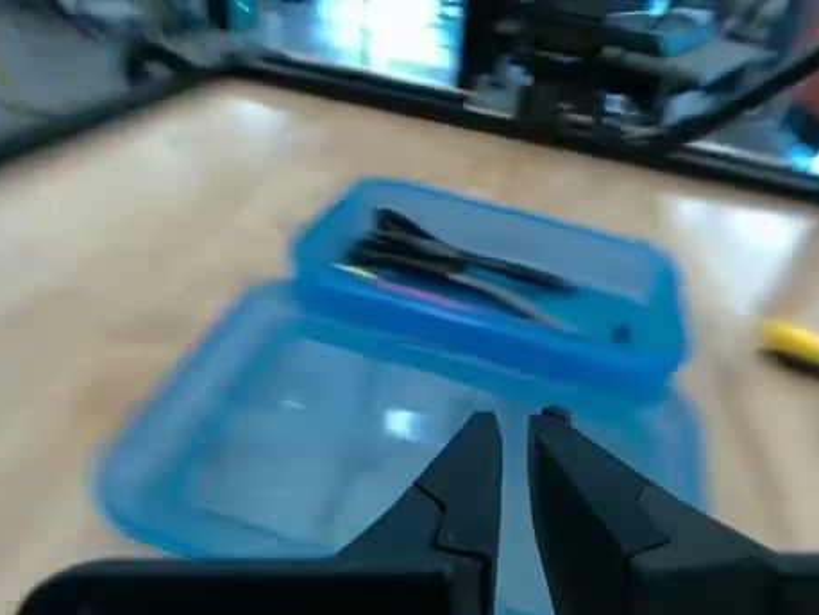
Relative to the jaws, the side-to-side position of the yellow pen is 8.5 inches to the right.
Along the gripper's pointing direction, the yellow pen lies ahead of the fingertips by 10.0 inches.
